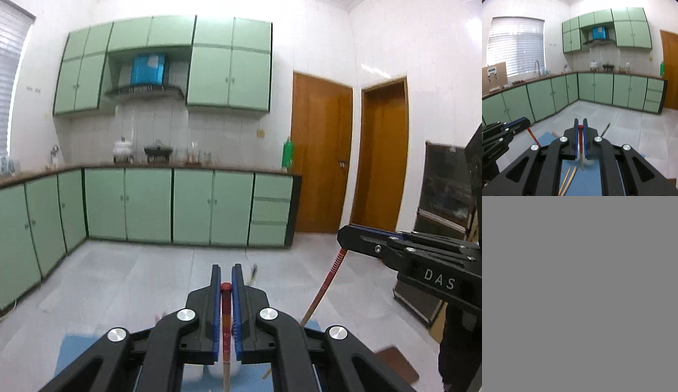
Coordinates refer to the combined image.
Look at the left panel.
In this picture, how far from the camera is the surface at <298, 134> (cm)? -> 252.2 cm
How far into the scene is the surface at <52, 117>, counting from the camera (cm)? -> 168.2 cm
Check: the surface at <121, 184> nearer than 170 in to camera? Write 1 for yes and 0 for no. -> 1
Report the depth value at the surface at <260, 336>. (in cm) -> 6.7 cm
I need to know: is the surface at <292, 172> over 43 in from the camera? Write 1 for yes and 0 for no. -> 1
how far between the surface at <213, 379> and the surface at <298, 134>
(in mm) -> 2555 mm
